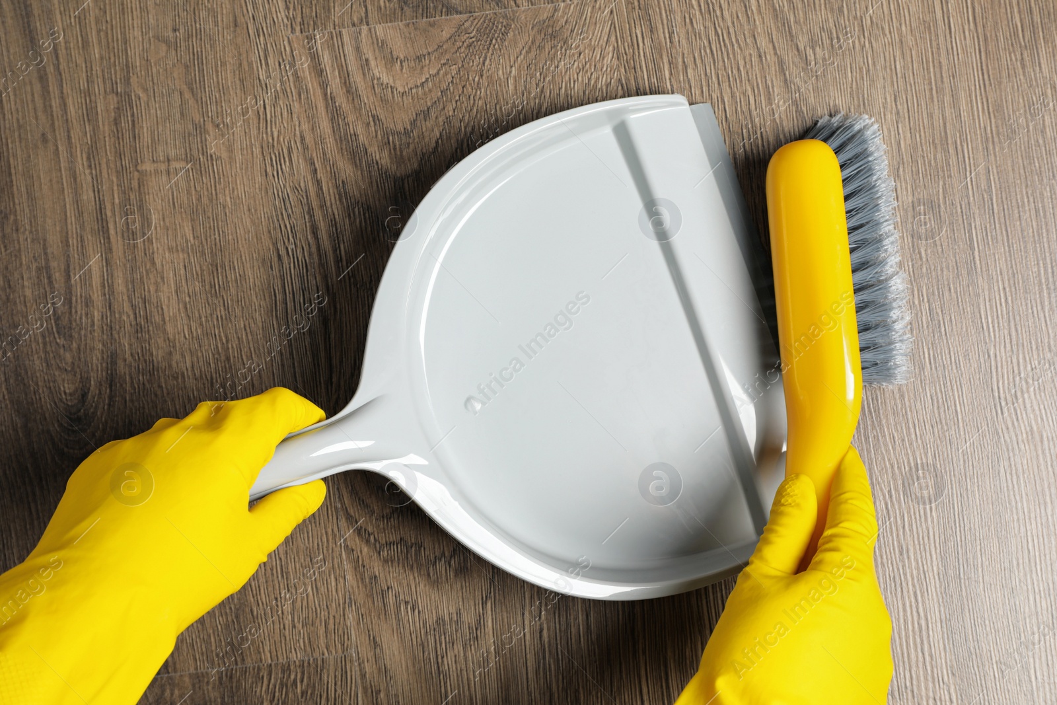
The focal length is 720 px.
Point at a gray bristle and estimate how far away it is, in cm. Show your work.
Pixel: (872, 245)
Edges: (851, 116), (893, 382)
Apparent size = sqrt((893 - 851)**2 + (382 - 116)**2) = 269 px
Physical size ~ 13.0 cm
Distance from the camera = focal length * physical size / apparent size = 720 * 13.0 / 269 = 34.8 cm
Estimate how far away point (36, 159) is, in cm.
36.1
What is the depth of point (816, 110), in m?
0.371
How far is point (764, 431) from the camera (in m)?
0.352
